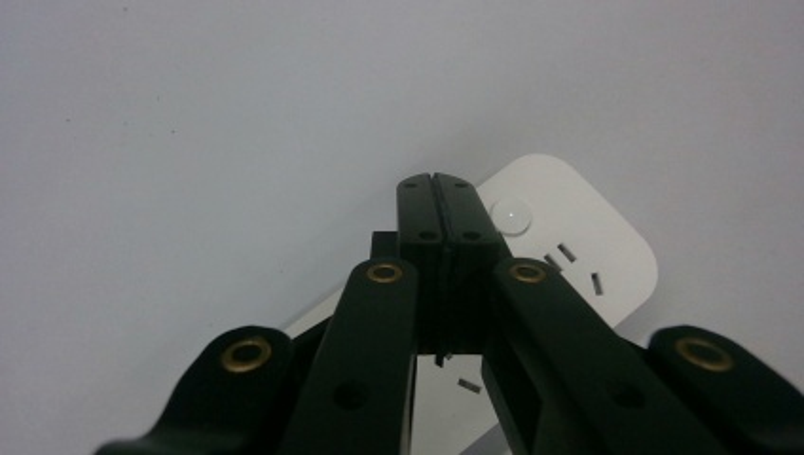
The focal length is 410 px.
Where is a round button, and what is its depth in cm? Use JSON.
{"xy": [512, 215], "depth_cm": 15.2}
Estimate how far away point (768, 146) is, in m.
0.183
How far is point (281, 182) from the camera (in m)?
0.203
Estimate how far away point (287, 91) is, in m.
0.220
